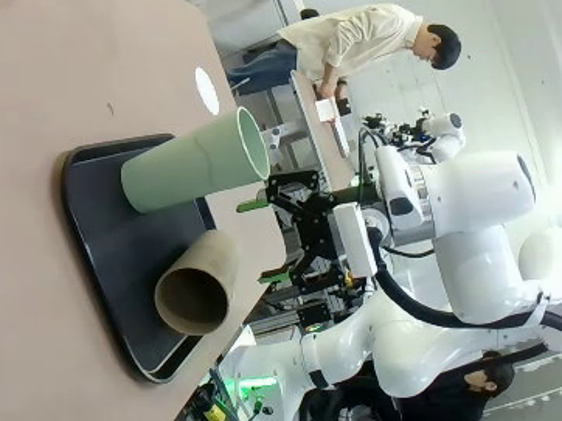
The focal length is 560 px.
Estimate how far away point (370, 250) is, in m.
0.549
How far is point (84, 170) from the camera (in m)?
0.562
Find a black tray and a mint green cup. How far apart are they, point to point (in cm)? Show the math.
Black tray: at (128, 246), depth ≈ 60.9 cm
Mint green cup: at (221, 156), depth ≈ 58.5 cm
Gap in the image plane ≈ 14.3 cm
Depth gap = 60.9 - 58.5 = 2.4 cm
Straight-line distance = √(gap in the image plane² + depth gap²) = √(14.3² + 2.4²) = 14.5 cm
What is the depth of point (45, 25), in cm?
54.7
